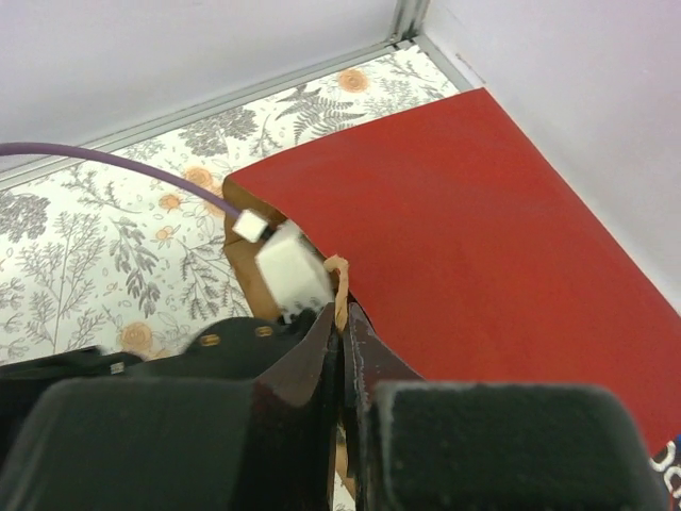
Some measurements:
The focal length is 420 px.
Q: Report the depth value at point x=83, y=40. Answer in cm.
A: 39.7 cm
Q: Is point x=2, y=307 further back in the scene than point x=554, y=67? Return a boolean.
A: false
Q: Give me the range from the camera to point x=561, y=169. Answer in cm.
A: 52.0 cm
